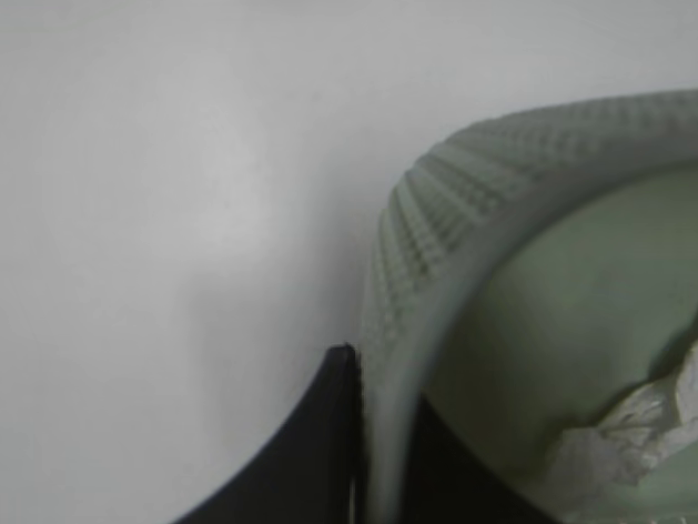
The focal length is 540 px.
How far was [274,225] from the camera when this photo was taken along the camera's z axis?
201 millimetres

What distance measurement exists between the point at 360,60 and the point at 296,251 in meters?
0.073

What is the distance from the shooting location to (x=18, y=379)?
202 millimetres

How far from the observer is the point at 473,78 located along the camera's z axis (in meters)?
0.198

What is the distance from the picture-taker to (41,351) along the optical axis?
0.201 metres

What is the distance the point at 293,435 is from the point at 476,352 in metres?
0.094

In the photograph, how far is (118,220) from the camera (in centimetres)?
19.5

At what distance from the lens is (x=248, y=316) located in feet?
0.674

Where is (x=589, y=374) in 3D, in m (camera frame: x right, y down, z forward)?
(0.074, 0.034, 0.170)

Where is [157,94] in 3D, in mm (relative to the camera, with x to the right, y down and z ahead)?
(-67, -58, 189)

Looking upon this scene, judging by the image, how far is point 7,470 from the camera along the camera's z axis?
8.14 inches

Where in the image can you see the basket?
(526, 250)

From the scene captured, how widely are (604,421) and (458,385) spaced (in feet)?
0.154

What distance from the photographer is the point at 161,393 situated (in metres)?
0.207
